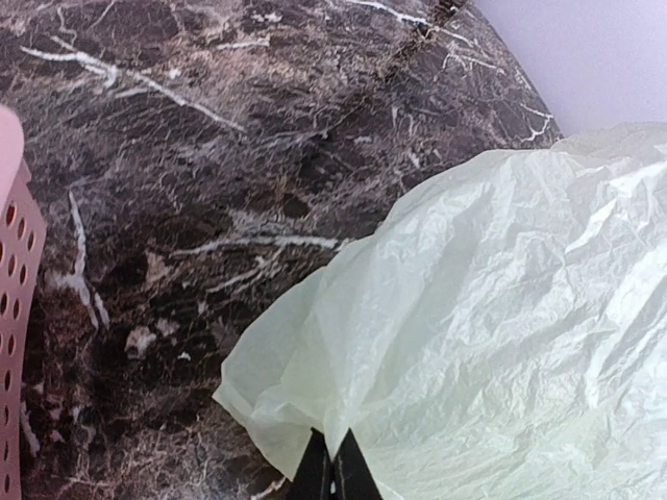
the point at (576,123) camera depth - 0.49m
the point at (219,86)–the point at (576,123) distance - 0.60m
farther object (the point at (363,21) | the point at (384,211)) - the point at (363,21)
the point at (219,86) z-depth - 0.21m
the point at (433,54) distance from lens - 0.34m
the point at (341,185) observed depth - 0.22m
